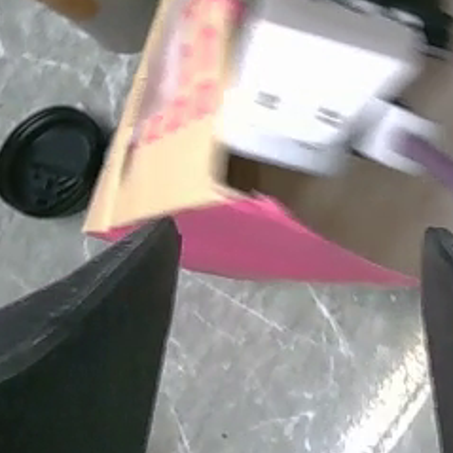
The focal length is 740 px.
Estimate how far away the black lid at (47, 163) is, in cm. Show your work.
Actual size: about 9.1 cm
Edges: (31, 214), (67, 106)
Apparent size = sqrt((67 - 31)^2 + (214 - 106)^2) = 114 px
Depth = focal length * actual size / apparent size = 740 * 9.1 / 114 = 59.1 cm
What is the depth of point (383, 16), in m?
0.276
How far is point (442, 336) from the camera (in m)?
0.125
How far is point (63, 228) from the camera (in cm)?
59.6
